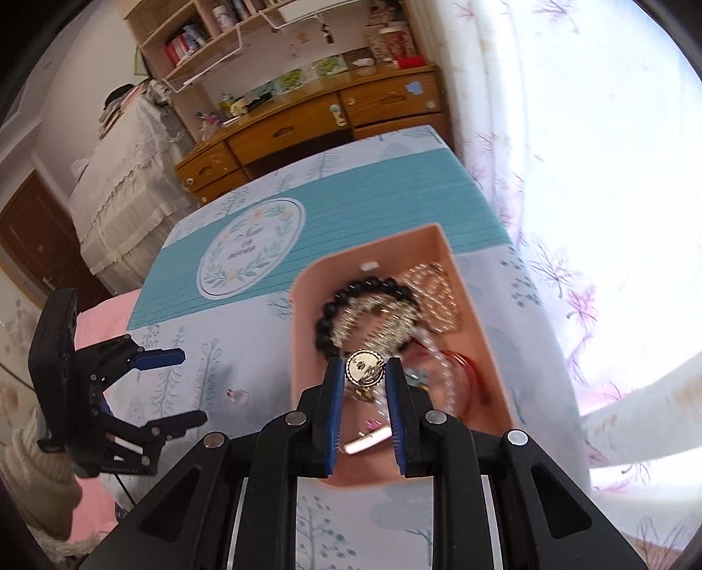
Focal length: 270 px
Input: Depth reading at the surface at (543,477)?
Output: 5.0 centimetres.
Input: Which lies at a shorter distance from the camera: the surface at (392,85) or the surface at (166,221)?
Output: The surface at (392,85).
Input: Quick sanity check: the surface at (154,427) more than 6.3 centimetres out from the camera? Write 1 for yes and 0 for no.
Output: 1
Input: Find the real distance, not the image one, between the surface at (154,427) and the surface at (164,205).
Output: 131.3 centimetres.
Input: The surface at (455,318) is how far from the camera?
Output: 20.8 centimetres.
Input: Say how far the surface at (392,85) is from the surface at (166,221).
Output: 120.2 centimetres.
